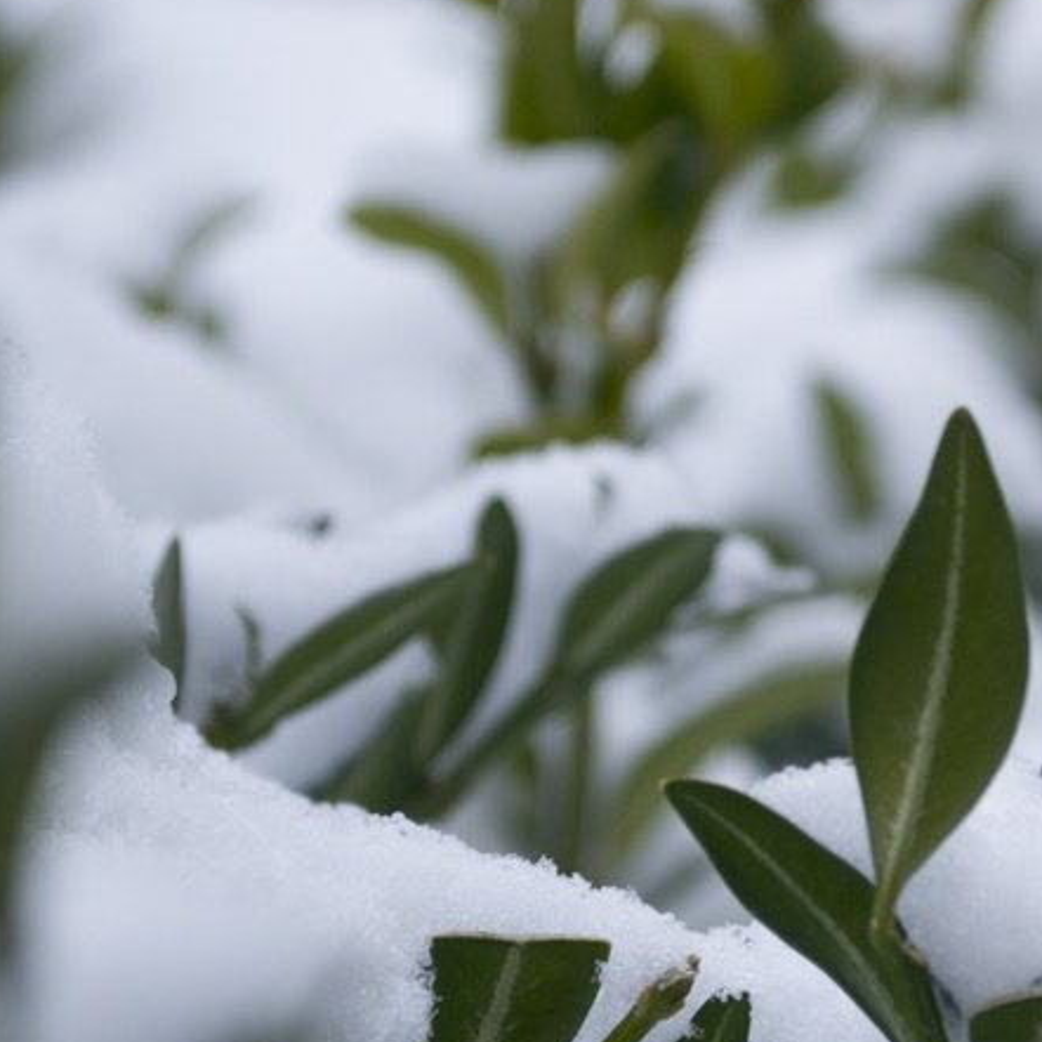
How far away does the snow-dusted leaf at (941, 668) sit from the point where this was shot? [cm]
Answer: 21.6 centimeters
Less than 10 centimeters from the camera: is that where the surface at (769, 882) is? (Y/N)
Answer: N
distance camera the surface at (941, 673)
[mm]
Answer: 216 millimeters
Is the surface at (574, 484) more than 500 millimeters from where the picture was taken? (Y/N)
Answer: N
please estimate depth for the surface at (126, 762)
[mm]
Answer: 217 millimeters
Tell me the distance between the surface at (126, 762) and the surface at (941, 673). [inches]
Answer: 1.6 inches
